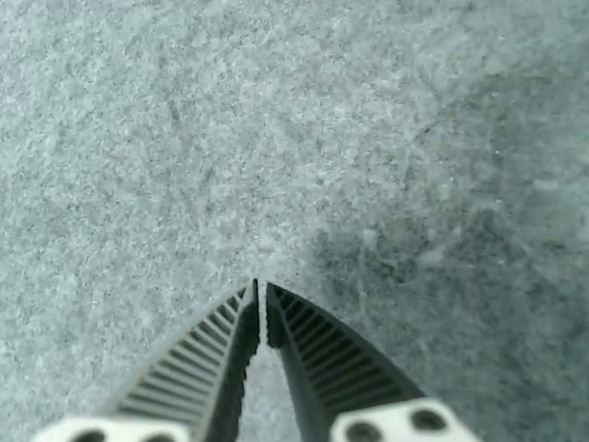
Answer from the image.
how about the grey mat located at x=276, y=138, is it farther than 10 centimetres from the camera
yes
How far would I have to move to get from the point at x=160, y=144 to the point at x=422, y=257 in a straight line? (in centimetres)
Best guess: 11.9 centimetres.
Which lies at a shorter distance from the camera: the point at x=248, y=99 or the point at x=422, y=257?
the point at x=422, y=257
Would you say the point at x=160, y=144 lies more than 40 centimetres from where the camera is?
no
